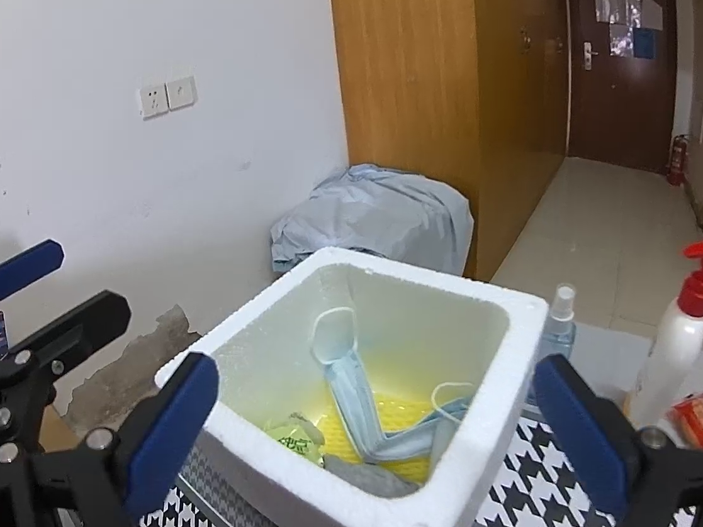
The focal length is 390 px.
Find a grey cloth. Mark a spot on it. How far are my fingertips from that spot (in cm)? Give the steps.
Where the fingertips would meet: at (378, 352), depth ≈ 12.9 cm
Grey cloth: at (390, 213), depth ≈ 126.5 cm
Ahead = object depth − fingertip depth = 126.5 − 12.9 = 113.6 cm
Right of the fingertips ≈ 5.0 cm
Down from the fingertips ≈ -14.3 cm
Distance = √(ahead² + right² + down²) = √(113.6² + 5.0² + (-14.3)²) = 114.6 cm
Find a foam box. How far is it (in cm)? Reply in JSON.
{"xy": [428, 329], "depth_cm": 26.4}
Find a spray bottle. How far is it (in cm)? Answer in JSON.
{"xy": [676, 346], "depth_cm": 20.3}
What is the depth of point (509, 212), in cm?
180.5
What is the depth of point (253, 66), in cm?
111.5
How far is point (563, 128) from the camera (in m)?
3.024
